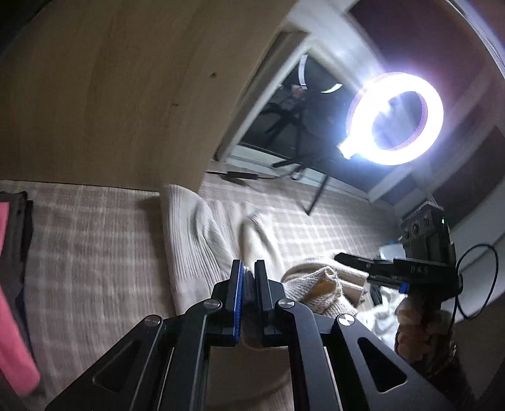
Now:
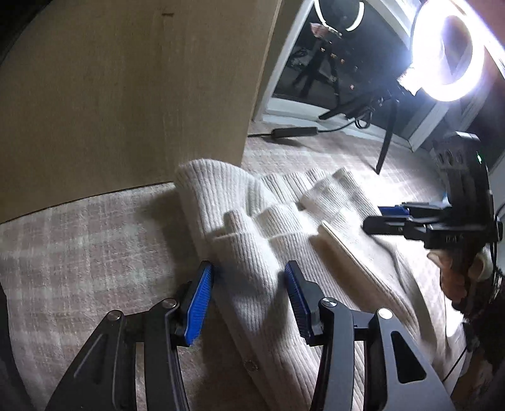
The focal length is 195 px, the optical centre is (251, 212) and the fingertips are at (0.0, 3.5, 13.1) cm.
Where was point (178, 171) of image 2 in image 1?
[163, 188]
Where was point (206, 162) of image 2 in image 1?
[178, 188]
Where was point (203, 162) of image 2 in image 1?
[175, 186]
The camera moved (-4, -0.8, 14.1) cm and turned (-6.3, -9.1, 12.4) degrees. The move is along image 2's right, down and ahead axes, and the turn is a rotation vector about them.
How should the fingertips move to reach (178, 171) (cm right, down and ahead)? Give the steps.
In image 1: (163, 188)
Lens distortion: too large to triangulate
Depth ≈ 14.1 cm
Right of the camera ≈ -5.6 cm
Down from the camera ≈ -3.2 cm
From the fingertips = (right, down, depth) − fingertips = (-5.6, -3.2, 14.1) − (0.0, 3.5, 13.1) = (-5.6, -6.7, 1.0) cm
Would the fingertips close on that exact spot? no
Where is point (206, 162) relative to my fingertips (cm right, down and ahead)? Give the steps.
In image 1: (178, 188)
Lens distortion: too large to triangulate
Depth ≈ 14.2 cm
Right of the camera ≈ -3.4 cm
Down from the camera ≈ -3.8 cm
From the fingertips = (right, down, depth) − fingertips = (-3.4, -3.8, 14.2) − (0.0, 3.5, 13.1) = (-3.4, -7.3, 1.1) cm
Would the fingertips close on that exact spot? no
